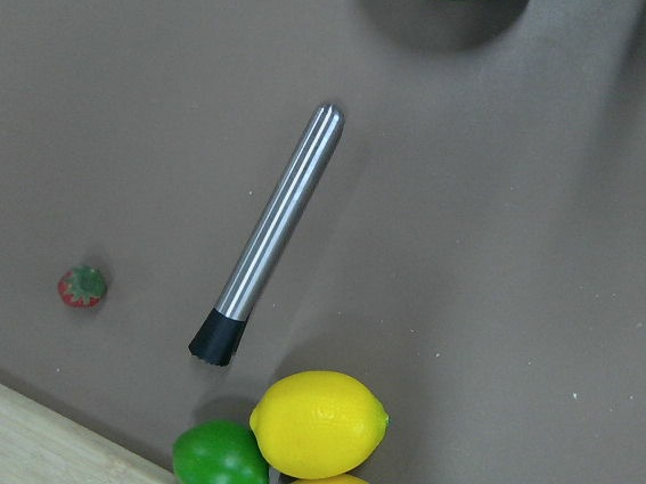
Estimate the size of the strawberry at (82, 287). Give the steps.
True span ≈ 3.1 cm
Endpoints: (82, 265), (82, 306)
Span in pixels = 306 - 265 = 41 px
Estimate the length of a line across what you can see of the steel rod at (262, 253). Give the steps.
True span ≈ 20.4 cm
Endpoints: (205, 361), (339, 111)
Span in pixels = sqrt((339 - 205)^2 + (361 - 111)^2) = 284 px
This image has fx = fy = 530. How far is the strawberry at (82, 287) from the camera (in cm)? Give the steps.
Depth = focal length * true span / span in pixels = 530 * 3.1 / 41 = 40.1 cm
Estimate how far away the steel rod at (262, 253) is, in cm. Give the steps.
Depth = focal length * true span / span in pixels = 530 * 20.4 / 284 = 38.1 cm
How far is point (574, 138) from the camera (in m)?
0.378
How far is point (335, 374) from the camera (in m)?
0.359
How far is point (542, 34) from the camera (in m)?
0.387
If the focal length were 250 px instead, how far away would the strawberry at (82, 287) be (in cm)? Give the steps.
Depth = focal length * true span / span in pixels = 250 * 3.1 / 41 = 18.9 cm
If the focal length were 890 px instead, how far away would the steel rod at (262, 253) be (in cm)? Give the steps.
Depth = focal length * true span / span in pixels = 890 * 20.4 / 284 = 63.9 cm
